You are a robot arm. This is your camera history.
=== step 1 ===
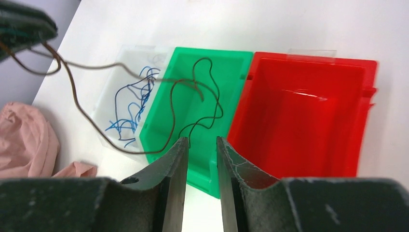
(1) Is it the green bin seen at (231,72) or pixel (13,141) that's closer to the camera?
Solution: The green bin seen at (231,72).
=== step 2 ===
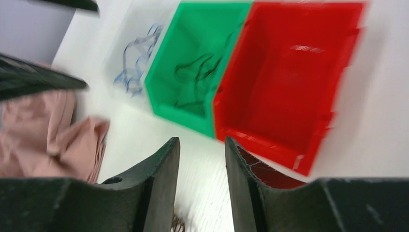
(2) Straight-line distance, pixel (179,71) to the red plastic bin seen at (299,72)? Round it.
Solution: 0.18 m.
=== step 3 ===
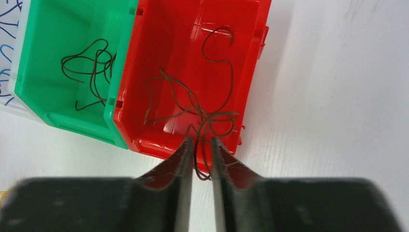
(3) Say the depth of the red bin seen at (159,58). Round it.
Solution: 0.24 m.
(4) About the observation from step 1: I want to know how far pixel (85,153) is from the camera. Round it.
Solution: 0.44 m.
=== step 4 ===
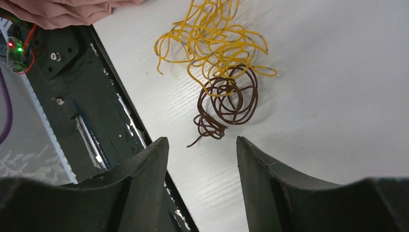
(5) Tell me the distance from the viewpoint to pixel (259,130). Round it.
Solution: 0.19 m.
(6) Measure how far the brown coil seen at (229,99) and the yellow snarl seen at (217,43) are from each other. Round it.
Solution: 0.05 m.
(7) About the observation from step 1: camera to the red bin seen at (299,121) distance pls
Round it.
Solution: 0.27 m.
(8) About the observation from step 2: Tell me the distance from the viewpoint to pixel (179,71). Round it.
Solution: 0.34 m.
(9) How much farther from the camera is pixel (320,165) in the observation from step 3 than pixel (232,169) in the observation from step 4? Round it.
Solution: 0.04 m.
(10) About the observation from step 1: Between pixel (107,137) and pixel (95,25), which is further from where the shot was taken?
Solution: Pixel (95,25).
